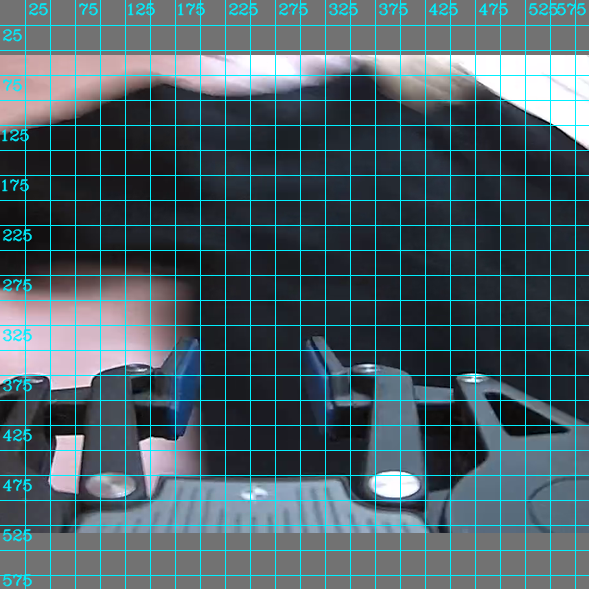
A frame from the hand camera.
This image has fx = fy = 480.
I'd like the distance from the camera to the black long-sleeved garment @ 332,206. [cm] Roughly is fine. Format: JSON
{"estimate_cm": 28}

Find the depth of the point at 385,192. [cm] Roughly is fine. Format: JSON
{"estimate_cm": 30}

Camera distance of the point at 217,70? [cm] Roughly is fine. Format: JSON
{"estimate_cm": 37}

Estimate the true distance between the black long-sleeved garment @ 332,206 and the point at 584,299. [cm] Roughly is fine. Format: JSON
{"estimate_cm": 18}

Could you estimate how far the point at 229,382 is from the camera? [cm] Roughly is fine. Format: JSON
{"estimate_cm": 21}

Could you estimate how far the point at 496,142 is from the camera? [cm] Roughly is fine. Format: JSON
{"estimate_cm": 36}

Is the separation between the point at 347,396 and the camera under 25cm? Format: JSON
{"estimate": true}

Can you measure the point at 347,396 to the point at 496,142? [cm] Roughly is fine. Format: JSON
{"estimate_cm": 33}

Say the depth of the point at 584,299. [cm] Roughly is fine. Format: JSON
{"estimate_cm": 29}

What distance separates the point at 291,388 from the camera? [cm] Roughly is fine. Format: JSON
{"estimate_cm": 21}

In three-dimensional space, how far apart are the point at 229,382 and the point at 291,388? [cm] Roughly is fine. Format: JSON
{"estimate_cm": 3}

